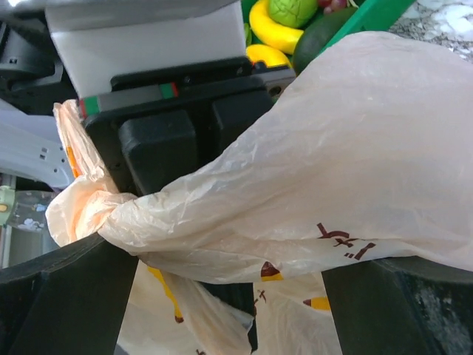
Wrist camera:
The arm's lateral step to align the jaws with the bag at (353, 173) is 3.9 cm to the right.
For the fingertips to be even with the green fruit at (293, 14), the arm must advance 32.8 cm.
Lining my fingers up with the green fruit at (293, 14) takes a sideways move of 8.0 cm to the right.
